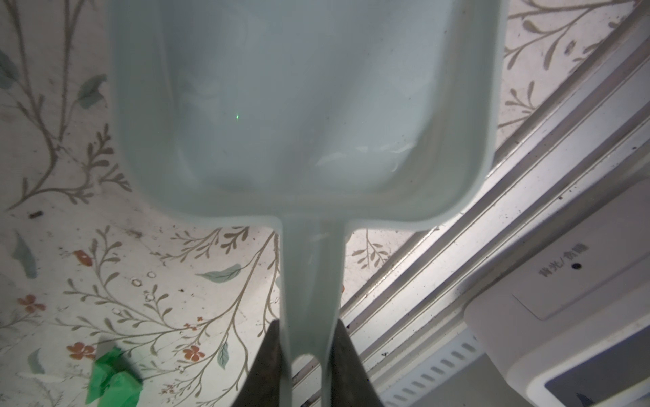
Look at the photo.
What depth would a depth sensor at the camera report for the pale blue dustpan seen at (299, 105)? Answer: 9.7 centimeters.
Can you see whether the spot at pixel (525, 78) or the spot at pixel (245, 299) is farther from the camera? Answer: The spot at pixel (245, 299).
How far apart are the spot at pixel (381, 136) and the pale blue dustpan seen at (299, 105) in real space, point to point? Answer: 3.8 centimeters.
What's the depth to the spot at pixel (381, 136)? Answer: 10.0 centimeters.
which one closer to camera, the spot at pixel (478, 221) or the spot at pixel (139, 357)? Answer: The spot at pixel (478, 221).
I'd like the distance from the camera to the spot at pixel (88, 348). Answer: 16.4 centimeters.
